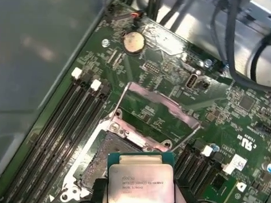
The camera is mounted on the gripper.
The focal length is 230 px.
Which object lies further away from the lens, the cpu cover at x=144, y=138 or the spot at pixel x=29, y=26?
The cpu cover at x=144, y=138
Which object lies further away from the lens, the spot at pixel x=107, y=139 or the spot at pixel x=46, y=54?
The spot at pixel x=107, y=139
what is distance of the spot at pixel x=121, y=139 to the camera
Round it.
21 cm
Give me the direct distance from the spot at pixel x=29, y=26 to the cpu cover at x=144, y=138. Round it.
13 cm
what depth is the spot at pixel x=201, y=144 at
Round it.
20 cm
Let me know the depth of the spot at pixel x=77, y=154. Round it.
22 cm
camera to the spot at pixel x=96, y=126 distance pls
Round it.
22 cm
